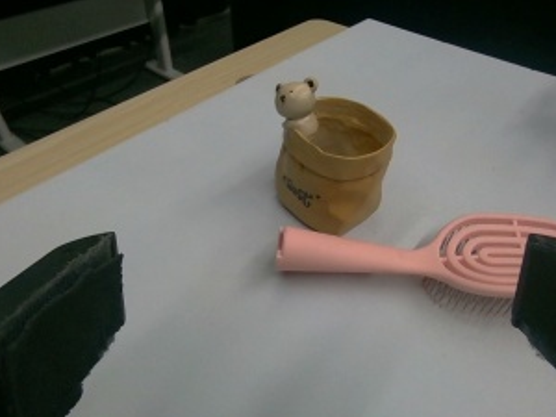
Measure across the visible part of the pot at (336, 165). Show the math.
Physical size ≈ 7.3 cm
Edge pixels: (281, 152), (382, 177)
Size in pixels = sqrt((382 - 281)^2 + (177 - 152)^2) = 104 px
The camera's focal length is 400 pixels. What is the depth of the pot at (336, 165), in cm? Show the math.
Depth = focal length * physical size / size in pixels = 400 * 7.3 / 104 = 28.1 cm
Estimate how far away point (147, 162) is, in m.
0.37
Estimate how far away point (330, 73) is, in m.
0.51
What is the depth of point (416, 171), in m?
0.37
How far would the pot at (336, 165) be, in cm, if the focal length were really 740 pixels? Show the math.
Depth = focal length * physical size / size in pixels = 740 * 7.3 / 104 = 51.9 cm
